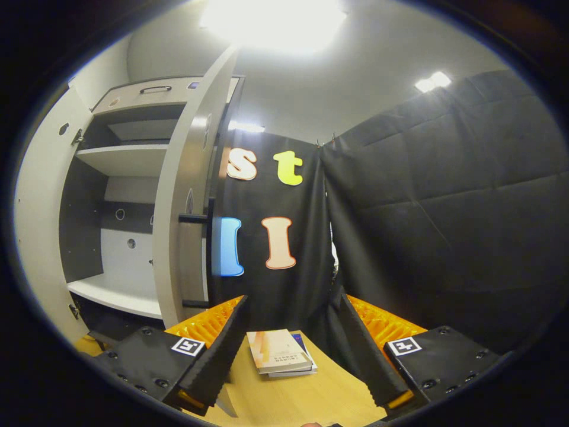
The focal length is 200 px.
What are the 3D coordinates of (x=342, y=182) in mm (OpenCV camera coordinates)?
(315, -193, 968)

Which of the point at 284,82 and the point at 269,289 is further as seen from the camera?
the point at 284,82

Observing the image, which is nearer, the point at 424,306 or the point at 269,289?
the point at 424,306

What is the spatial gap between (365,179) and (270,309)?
0.869 metres

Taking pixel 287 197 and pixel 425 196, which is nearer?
pixel 425 196

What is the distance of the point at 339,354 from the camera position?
72.1 cm

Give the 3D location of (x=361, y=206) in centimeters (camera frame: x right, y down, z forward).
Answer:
(36.4, -3.8, 83.1)

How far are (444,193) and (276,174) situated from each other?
829mm

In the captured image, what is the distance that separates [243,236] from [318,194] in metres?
0.510

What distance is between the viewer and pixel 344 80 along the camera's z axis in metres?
1.174

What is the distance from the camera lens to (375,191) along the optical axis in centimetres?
77.2

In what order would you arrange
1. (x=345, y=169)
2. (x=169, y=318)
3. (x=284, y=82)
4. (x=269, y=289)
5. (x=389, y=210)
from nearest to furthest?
(x=169, y=318), (x=389, y=210), (x=269, y=289), (x=345, y=169), (x=284, y=82)

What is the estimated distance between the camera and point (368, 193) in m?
0.801

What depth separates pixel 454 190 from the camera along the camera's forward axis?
444 millimetres

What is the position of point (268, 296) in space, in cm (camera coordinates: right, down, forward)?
(-8.5, 46.3, 83.7)

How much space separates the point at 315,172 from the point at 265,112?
2.027 feet

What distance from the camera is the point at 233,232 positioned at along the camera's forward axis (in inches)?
31.93

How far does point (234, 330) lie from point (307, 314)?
976mm

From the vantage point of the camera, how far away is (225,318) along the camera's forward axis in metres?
0.107

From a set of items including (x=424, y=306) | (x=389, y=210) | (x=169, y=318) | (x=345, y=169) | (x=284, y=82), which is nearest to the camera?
(x=169, y=318)

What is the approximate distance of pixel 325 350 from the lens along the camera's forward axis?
804 millimetres

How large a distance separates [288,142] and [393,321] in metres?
1.208

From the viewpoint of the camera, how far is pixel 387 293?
2.092 ft
